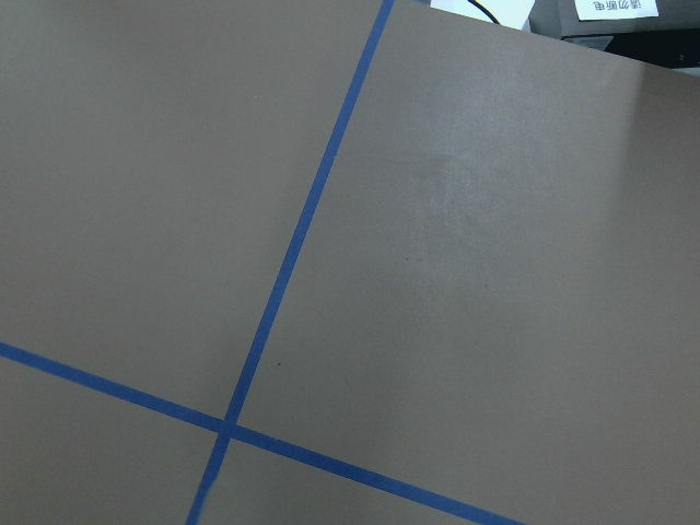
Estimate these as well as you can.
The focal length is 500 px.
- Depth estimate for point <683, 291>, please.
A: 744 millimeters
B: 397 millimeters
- B
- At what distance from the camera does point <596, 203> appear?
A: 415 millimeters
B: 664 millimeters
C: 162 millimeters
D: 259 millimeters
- A
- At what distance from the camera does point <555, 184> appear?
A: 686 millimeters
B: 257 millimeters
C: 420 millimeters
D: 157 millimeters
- C
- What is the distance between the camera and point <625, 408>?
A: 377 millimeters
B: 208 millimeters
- A
